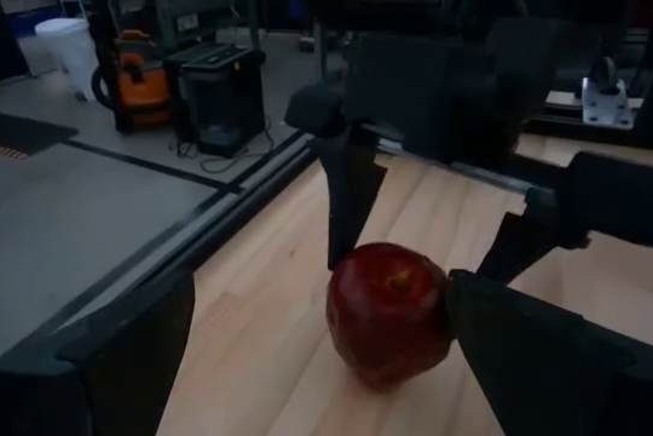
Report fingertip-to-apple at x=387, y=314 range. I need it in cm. 9.8cm
